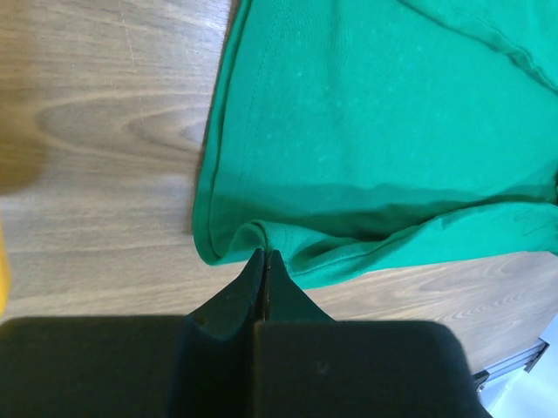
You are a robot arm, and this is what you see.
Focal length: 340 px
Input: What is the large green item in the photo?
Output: It is a piece of fabric with hemmed edges, possibly a garment such as a t-shirt.
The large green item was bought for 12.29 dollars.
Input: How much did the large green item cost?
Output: The large green item cost 12.29 dollars.
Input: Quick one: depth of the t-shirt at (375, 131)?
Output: The camera is 215 millimeters from the t-shirt at (375, 131).
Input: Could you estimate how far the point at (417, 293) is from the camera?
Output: The camera is 360 millimeters from the point at (417, 293).
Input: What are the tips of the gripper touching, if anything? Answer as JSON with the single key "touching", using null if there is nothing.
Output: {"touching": "green cloth"}
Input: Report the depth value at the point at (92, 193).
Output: The camera is 157 millimeters from the point at (92, 193).
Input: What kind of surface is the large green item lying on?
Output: A wood-grain surface
